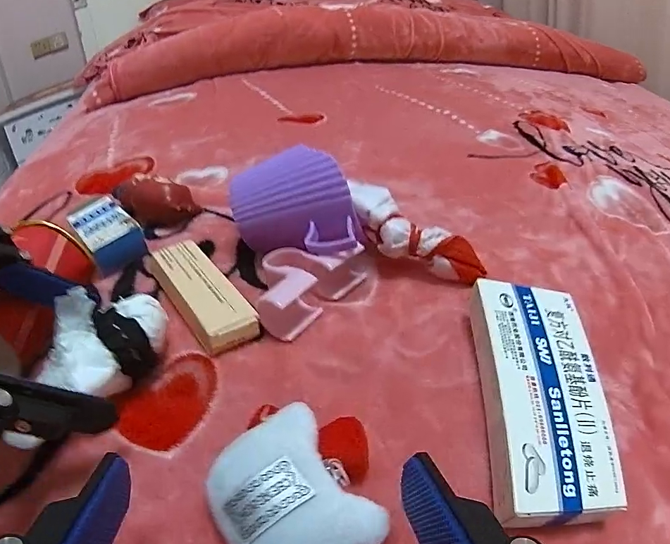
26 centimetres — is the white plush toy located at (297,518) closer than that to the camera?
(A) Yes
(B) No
(A) Yes
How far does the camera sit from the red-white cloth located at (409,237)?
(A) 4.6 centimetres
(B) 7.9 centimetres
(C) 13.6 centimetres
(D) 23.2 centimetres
(D) 23.2 centimetres
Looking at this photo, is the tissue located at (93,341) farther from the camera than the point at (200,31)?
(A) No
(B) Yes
(A) No
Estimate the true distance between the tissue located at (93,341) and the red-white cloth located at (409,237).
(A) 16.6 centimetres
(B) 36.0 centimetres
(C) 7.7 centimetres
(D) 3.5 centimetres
(A) 16.6 centimetres
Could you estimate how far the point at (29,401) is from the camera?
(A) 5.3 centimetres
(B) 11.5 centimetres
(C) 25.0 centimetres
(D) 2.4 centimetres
(B) 11.5 centimetres
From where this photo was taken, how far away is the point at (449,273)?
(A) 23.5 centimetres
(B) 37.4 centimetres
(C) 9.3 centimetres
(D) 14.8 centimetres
(A) 23.5 centimetres
